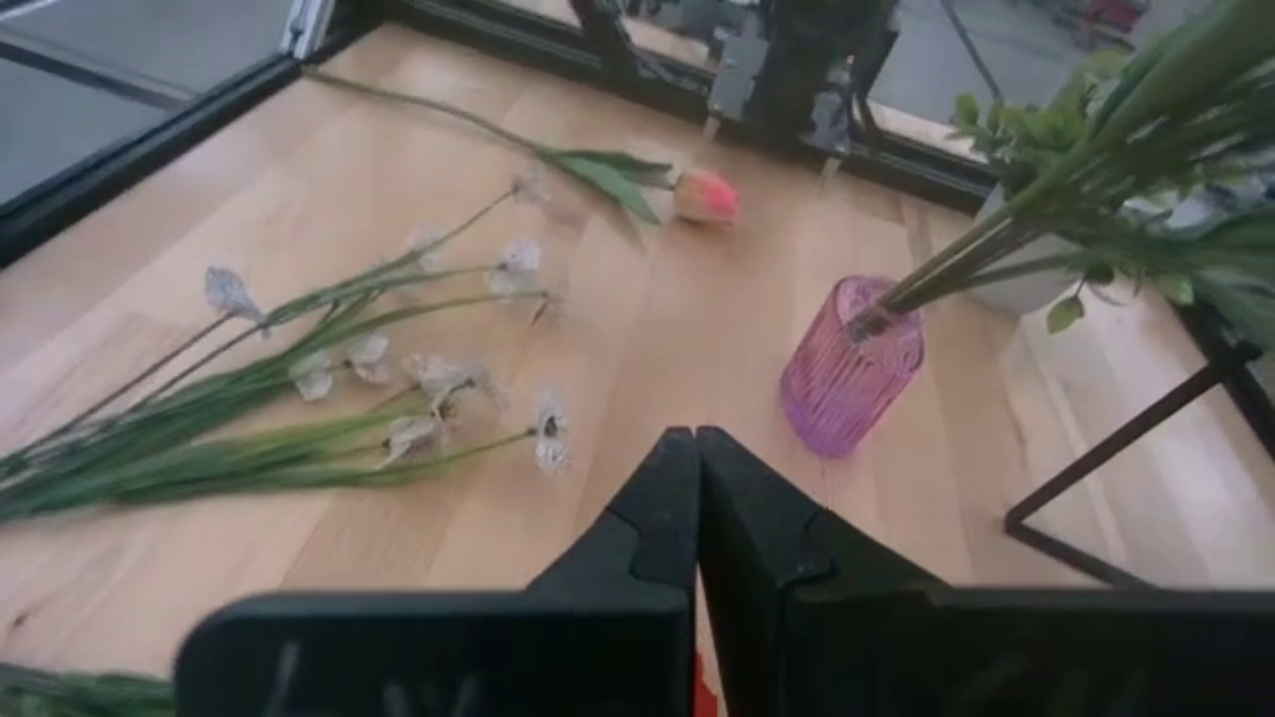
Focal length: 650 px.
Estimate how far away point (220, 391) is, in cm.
26.8
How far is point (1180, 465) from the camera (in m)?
0.39
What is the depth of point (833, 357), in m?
0.29
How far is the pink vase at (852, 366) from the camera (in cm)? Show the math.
True size ≈ 4.9 cm
Opposite edges: (806, 335), (897, 396)
Apparent size = √((897 - 806)² + (396 - 335)²) = 110 px
Distance = focal length × true size / apparent size = 650 × 4.9 / 110 = 29.0 cm
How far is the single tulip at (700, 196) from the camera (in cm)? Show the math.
True size ≈ 4.3 cm
Opposite edges: (674, 196), (738, 196)
Apparent size = 738 - 674 = 64 px
Distance = focal length × true size / apparent size = 650 × 4.3 / 64 = 43.7 cm
